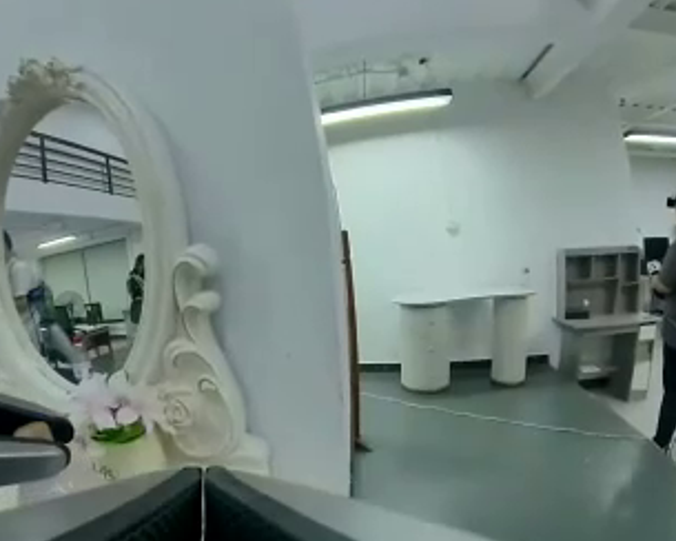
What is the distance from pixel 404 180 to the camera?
3.10 meters

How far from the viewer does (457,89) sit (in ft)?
9.88

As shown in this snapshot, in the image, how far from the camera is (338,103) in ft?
9.27

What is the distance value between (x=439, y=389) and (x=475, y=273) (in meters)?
1.03

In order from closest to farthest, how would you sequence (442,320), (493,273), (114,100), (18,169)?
(114,100)
(18,169)
(442,320)
(493,273)

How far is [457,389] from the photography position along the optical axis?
279.9 centimetres

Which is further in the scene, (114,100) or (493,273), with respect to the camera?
(493,273)

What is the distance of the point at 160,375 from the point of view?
421mm

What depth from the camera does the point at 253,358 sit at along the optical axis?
17.99 inches

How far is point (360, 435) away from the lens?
2117 millimetres

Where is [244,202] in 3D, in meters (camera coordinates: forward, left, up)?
(0.446, 0.122, 0.094)

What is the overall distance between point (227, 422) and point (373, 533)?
0.43 meters

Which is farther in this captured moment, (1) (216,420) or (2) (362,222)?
(2) (362,222)

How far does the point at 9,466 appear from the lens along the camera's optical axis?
12.4 centimetres

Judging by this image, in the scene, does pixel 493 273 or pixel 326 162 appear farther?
pixel 493 273

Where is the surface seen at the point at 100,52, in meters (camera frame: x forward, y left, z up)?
(0.431, 0.364, 0.397)

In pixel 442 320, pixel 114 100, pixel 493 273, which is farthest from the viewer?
pixel 493 273

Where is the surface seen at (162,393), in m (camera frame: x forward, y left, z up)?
(0.418, 0.245, -0.180)

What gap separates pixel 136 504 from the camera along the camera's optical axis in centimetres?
6.4

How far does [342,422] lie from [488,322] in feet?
9.73

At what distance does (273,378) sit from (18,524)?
1.420 feet

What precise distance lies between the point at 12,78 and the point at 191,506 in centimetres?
75.2

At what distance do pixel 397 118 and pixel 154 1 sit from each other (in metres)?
2.90
